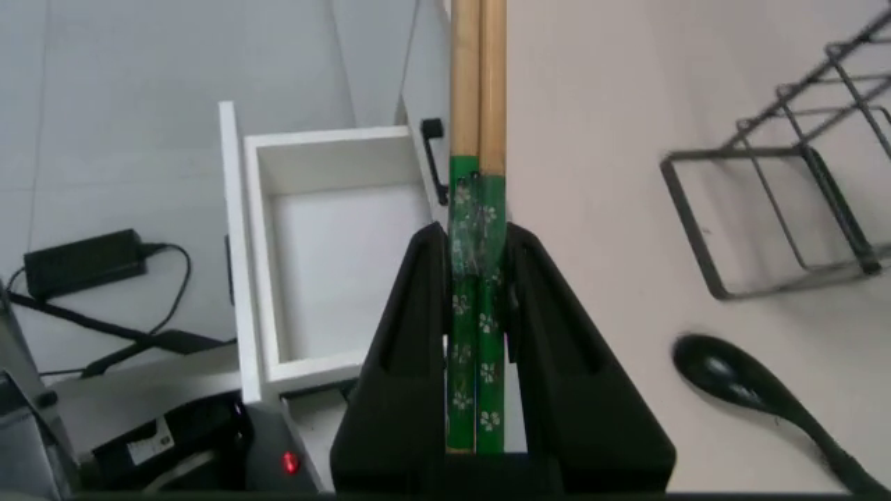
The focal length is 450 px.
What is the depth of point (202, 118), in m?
1.127
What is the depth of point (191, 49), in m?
1.191
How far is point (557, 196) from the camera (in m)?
0.328
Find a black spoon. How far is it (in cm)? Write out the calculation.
Pixel: (737, 376)
Edge pixels: (676, 339), (859, 464)
Size in pixels = √((859 - 676)² + (464 - 339)²) = 222 px
Physical size ≈ 13.8 cm
Distance = focal length · physical size / size in pixels = 450 · 13.8 / 222 = 28.0 cm
